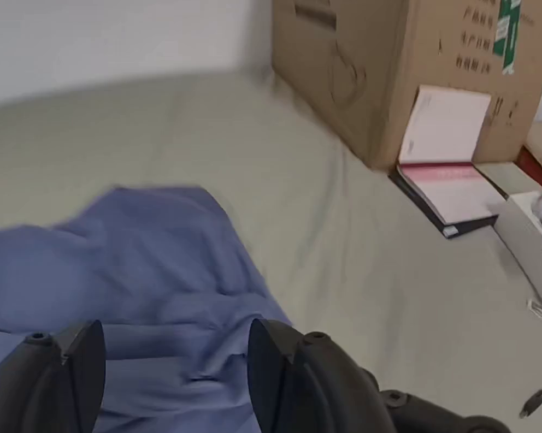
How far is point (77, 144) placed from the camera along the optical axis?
20.22 inches

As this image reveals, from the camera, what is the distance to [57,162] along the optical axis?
0.460 meters

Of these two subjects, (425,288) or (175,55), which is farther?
(175,55)

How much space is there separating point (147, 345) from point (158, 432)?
8.3 centimetres

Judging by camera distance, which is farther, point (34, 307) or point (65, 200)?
point (65, 200)

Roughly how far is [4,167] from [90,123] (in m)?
0.219

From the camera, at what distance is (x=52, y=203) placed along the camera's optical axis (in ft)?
1.258

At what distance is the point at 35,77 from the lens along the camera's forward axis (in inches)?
27.47

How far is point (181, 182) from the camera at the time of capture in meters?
0.452

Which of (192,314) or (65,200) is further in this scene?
(65,200)

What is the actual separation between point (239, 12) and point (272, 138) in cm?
53.1

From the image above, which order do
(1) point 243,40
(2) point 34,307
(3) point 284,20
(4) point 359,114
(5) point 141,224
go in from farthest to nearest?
(1) point 243,40 > (3) point 284,20 > (4) point 359,114 > (5) point 141,224 > (2) point 34,307

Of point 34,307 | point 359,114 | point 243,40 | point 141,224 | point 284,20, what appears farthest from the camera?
point 243,40

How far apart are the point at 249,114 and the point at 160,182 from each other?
0.294 meters

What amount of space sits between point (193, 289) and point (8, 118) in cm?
77.3

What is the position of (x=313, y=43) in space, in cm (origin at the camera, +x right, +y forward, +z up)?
(12.2, 65.5, 39.1)

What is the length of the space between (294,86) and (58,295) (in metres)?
0.754

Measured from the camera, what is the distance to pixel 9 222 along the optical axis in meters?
0.340

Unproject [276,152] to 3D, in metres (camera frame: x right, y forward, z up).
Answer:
(0.011, 0.543, 0.111)

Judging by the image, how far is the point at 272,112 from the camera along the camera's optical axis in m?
0.674

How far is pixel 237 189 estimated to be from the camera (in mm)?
455

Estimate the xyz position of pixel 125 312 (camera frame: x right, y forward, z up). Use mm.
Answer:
(-143, 282, -101)

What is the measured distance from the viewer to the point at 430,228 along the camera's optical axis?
1.441 feet
